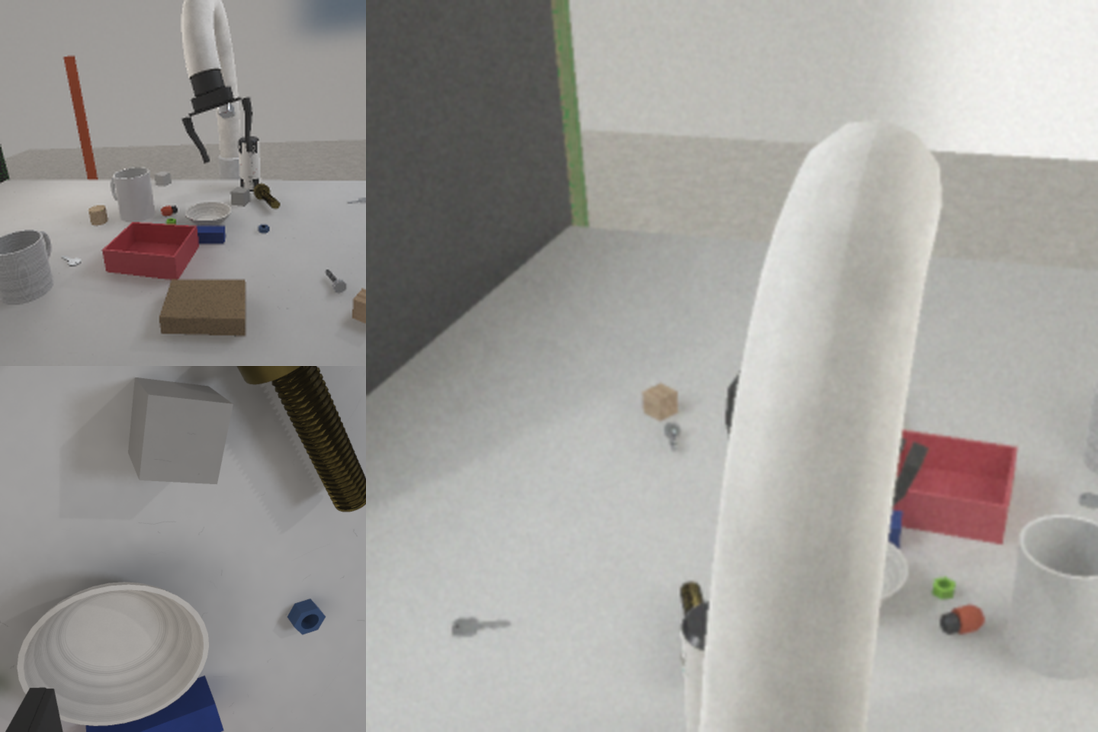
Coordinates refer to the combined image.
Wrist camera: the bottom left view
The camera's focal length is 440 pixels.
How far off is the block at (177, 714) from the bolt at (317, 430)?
Roughly 18.9 cm.
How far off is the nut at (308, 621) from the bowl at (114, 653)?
Roughly 12.6 cm.
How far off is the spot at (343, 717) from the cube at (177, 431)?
Roughly 30.2 cm.
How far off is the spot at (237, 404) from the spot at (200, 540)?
Roughly 7.3 cm.
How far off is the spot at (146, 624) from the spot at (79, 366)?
Roughly 14.2 cm.
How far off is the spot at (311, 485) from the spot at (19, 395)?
Roughly 15.1 cm.
